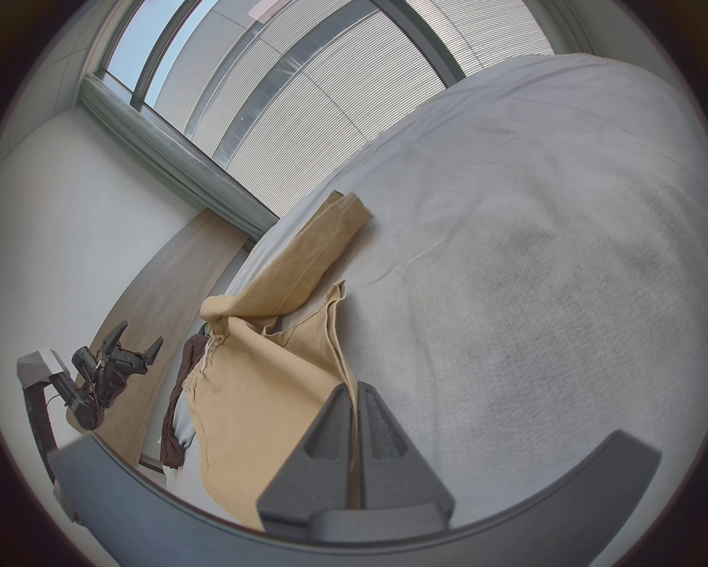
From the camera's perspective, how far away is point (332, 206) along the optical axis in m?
0.192

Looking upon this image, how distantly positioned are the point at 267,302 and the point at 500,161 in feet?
0.881

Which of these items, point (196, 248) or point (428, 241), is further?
point (196, 248)

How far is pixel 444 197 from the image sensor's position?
0.467 ft

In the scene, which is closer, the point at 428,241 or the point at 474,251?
the point at 474,251

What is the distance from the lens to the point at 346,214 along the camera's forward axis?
187 millimetres

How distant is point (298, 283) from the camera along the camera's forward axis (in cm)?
19.9

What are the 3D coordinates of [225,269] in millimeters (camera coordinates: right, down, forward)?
(-802, -91, 1058)

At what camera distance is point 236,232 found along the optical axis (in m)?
1.222

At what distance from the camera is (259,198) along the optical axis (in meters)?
1.233

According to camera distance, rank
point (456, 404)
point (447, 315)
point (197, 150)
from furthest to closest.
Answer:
point (197, 150) > point (447, 315) > point (456, 404)

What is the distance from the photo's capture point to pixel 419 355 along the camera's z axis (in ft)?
0.292

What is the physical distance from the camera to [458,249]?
106mm

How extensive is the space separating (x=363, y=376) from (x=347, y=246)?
146 mm

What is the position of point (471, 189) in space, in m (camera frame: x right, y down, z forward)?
(0.092, -0.073, 0.124)

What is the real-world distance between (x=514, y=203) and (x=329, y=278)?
0.570ft

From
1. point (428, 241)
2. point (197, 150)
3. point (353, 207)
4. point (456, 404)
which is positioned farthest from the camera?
point (197, 150)

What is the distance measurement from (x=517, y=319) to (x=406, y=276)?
2.83 inches

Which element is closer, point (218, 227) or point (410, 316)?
point (410, 316)

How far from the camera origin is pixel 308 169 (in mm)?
1095

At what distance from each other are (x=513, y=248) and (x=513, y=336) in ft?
0.153

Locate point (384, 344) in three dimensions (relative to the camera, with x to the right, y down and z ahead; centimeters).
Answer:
(1.8, 3.5, 10.7)
